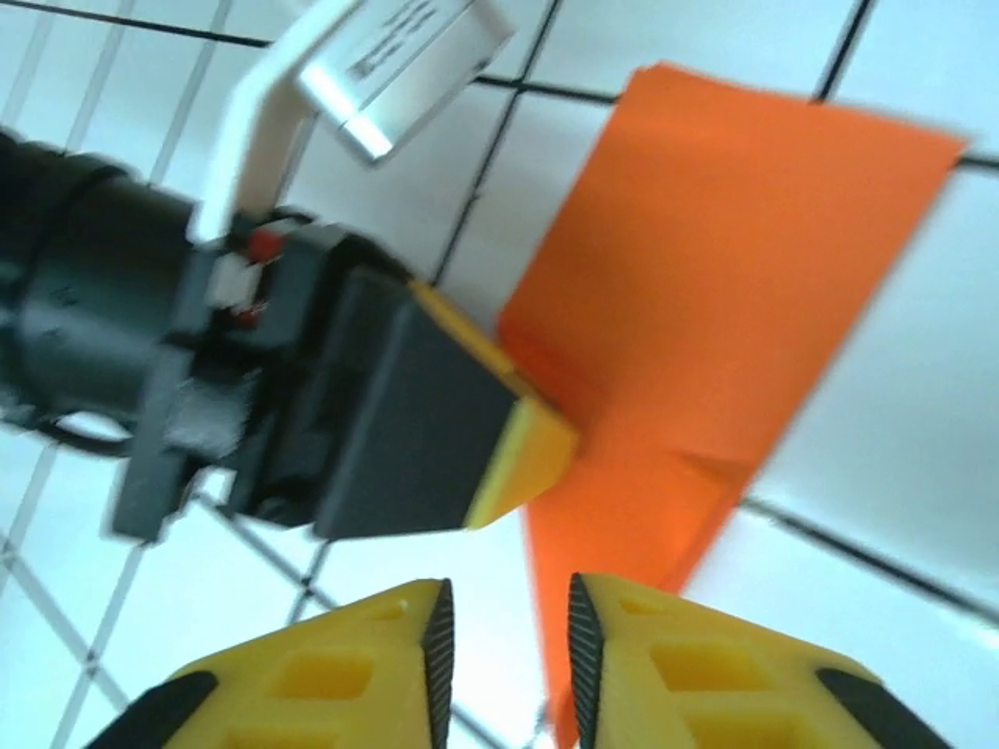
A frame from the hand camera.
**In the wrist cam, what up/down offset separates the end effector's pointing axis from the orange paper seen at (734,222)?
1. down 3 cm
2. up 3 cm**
2. up 3 cm

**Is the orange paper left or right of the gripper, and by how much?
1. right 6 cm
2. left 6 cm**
1. right 6 cm

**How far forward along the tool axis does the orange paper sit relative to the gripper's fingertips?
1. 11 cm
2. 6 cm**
1. 11 cm

